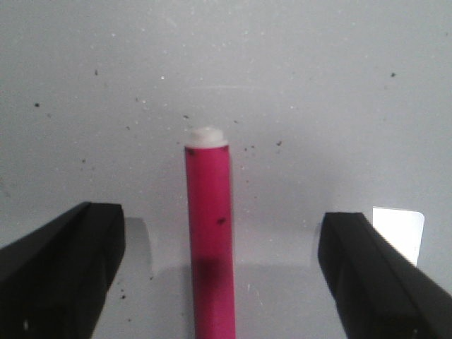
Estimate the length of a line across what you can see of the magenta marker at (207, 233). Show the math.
True size ≈ 1.5 cm
Edges: (190, 234), (231, 232)
Size in pixels = √((231 − 190)² + (234 − 232)²) = 41 px
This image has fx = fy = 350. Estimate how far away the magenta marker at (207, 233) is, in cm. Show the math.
Distance from the camera = focal length × true size / size in pixels = 350 × 1.5 / 41 = 12.8 cm
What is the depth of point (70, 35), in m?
0.128
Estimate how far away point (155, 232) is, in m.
0.134
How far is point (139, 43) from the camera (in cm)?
12.7
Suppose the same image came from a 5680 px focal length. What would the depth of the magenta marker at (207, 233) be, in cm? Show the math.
Distance from the camera = focal length × true size / size in pixels = 5680 × 1.5 / 41 = 207.8 cm
